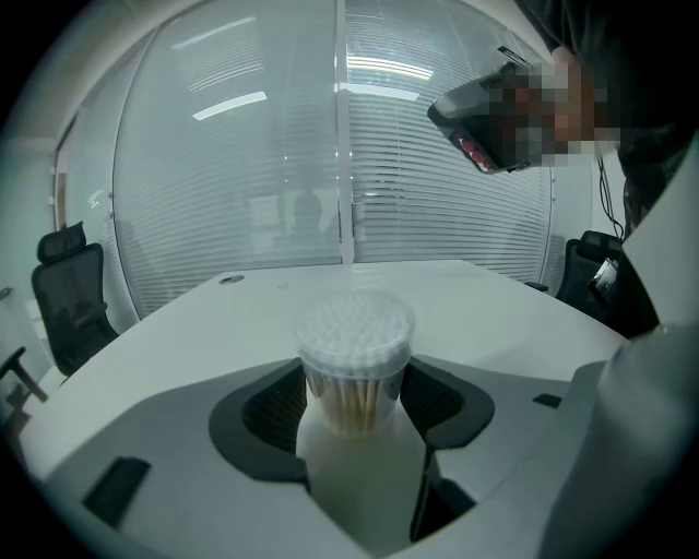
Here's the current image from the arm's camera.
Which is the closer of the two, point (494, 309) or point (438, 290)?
point (494, 309)

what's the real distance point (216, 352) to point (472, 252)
~73.6cm

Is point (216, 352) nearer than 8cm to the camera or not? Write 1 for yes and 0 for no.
0

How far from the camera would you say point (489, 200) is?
~47.0cm

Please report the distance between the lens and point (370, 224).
~47.0cm

